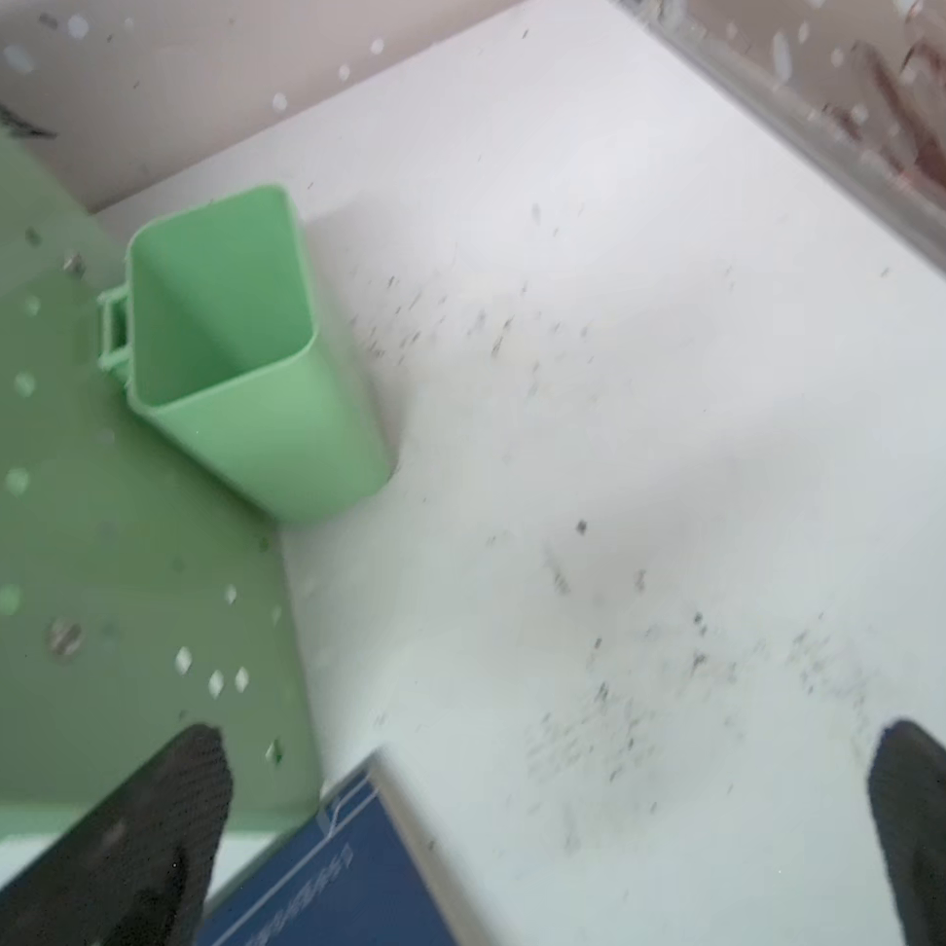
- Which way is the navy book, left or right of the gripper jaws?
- Left.
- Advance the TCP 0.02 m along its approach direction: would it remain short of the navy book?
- Yes.
